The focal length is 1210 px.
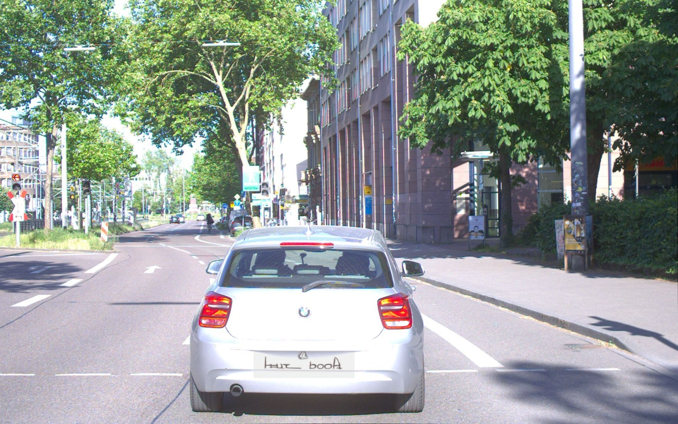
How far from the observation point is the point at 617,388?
10.9 m

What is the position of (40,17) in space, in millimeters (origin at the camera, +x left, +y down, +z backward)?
(12664, -8092, -51773)

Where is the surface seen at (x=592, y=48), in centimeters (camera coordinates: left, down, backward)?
(-584, -359, -2760)

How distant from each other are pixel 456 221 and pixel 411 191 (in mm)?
7825

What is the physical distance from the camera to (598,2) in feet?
102

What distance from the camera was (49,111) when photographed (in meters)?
54.6

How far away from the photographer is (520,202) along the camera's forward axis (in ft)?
171

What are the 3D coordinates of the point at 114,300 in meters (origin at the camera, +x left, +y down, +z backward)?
(4.09, 1.70, -22.27)

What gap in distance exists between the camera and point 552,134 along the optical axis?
32525mm

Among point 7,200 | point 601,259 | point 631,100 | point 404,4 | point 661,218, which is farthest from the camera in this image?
point 404,4

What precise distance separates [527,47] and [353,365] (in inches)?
891

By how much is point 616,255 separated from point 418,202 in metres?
29.0

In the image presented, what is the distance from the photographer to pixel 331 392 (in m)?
8.76

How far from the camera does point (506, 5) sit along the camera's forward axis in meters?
30.6

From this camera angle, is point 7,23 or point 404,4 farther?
point 404,4

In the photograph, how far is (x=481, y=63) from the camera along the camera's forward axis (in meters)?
30.0

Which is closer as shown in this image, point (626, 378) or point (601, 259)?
point (626, 378)

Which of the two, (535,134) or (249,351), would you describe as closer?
(249,351)

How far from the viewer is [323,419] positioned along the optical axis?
29.7 ft

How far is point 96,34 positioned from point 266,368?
47.0 meters

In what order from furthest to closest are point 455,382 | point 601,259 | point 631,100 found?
point 631,100 > point 601,259 > point 455,382

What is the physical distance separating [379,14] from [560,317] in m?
55.5

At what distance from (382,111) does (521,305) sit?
4954 centimetres
